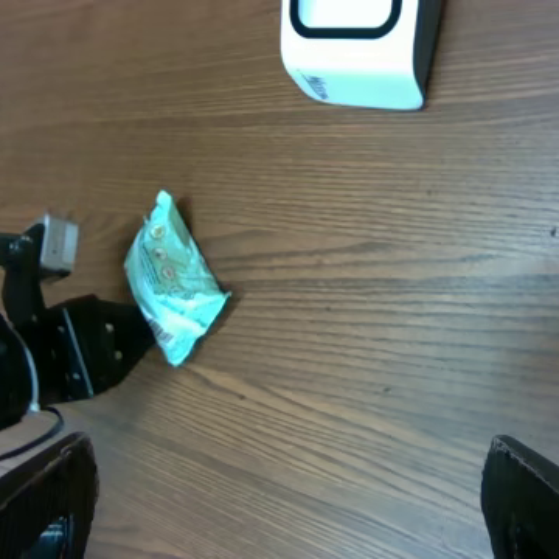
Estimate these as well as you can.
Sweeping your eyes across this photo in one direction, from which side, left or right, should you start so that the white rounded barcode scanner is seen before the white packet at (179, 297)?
right

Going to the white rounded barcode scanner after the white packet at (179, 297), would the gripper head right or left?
right

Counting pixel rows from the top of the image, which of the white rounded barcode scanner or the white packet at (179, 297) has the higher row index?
the white packet

